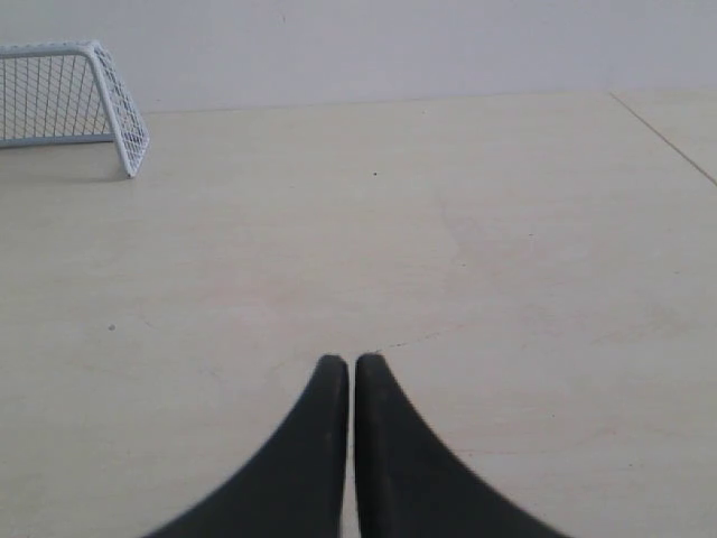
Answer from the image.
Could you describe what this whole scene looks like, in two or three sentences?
A pale, wood-like surface with a few small dark specks and marks fills most of the view, with a plain light wall behind it. A small white frame with netting, like a miniature goal, stands at the upper left. Two dark gripper fingers reach in from the bottom of the picture.
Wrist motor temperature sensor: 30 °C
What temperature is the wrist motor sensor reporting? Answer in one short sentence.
The wrist motor sensor reports 30 °C.
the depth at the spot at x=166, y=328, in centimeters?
37.4cm
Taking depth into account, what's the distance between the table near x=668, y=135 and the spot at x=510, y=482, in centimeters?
46.0cm
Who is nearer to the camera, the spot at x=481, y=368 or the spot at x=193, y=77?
the spot at x=481, y=368
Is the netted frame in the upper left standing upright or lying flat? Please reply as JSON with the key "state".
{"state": "upright"}
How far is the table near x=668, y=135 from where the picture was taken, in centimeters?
58.6cm
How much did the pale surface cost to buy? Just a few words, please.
Can't tell from the photo.
